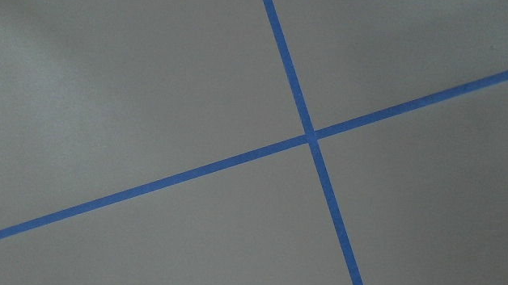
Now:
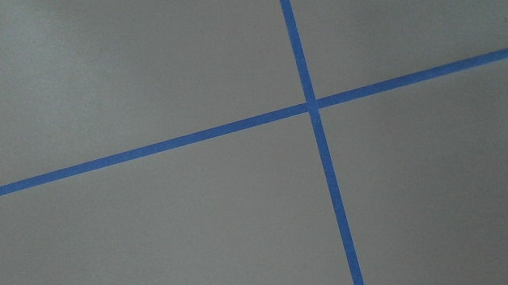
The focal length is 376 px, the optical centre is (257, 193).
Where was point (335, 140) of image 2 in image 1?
[335, 169]
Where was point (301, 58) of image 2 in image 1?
[298, 93]
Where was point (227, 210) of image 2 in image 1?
[233, 241]
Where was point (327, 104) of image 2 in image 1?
[325, 135]
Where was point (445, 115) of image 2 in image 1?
[441, 141]
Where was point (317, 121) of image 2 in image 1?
[316, 151]
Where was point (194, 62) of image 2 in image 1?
[197, 101]
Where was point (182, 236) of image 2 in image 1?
[190, 268]
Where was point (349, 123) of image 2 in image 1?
[348, 152]
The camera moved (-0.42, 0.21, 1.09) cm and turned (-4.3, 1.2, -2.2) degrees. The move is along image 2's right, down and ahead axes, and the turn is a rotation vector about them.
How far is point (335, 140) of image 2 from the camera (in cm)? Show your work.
Match in image 1: (335, 169)
Lens distortion: small
Corrected for the turn = (335, 169) rotated by (4.3, -1.2, 2.2) degrees = (329, 144)
Shift in x = 329 - 335 = -6 px, too small to triangulate
Estimated depth: about 38.4 cm
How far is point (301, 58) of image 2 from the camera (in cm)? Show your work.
Match in image 1: (298, 93)
Lens distortion: small
Corrected for the turn = (298, 93) rotated by (4.3, -1.2, 2.2) degrees = (295, 64)
Shift in x = 295 - 301 = -6 px, too small to triangulate
Estimated depth: about 38.7 cm
